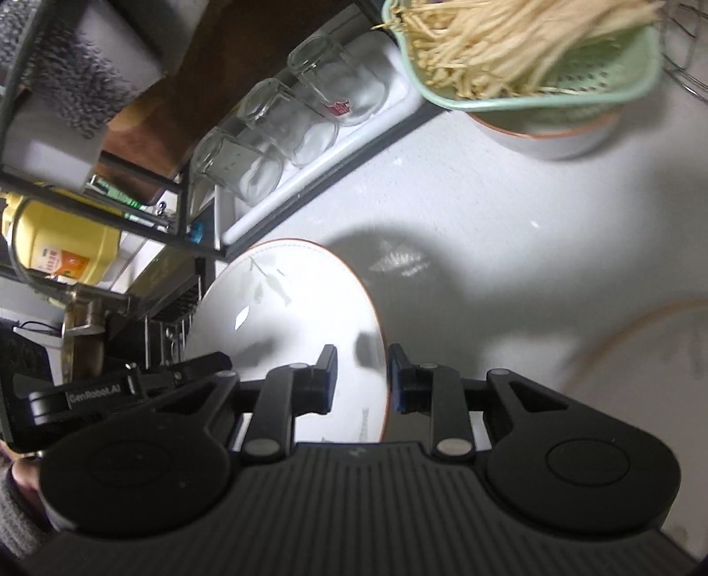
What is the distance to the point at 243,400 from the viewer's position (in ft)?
0.283

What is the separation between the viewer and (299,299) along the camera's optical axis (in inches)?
7.63

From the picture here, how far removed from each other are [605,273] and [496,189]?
0.314ft

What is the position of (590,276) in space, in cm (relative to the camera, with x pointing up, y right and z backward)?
(-0.1, 14.3, -16.6)

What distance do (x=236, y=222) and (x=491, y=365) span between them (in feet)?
1.028

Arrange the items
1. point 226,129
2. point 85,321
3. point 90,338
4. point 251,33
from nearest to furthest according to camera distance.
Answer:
point 251,33
point 226,129
point 85,321
point 90,338

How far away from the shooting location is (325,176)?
0.291 m

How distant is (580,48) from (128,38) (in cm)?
25.8

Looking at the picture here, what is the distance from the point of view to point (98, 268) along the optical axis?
1.759 ft

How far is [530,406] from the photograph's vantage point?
0.244ft

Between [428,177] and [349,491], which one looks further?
[428,177]

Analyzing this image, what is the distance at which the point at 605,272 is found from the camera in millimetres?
161

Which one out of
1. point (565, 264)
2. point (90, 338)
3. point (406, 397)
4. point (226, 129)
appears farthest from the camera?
point (90, 338)

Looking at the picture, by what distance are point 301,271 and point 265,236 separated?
0.168 m

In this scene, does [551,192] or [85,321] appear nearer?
[551,192]

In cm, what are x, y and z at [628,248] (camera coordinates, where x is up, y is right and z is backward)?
(1.6, 16.9, -15.4)

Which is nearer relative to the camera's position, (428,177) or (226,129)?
(428,177)

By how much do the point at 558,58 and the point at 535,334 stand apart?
0.157 m

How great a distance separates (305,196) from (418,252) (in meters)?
0.133

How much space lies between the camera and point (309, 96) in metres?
0.276

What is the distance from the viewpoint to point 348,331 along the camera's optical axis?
0.172 meters

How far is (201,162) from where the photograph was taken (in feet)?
0.997

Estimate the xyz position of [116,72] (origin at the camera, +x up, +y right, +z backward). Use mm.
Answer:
(136, -164, -143)
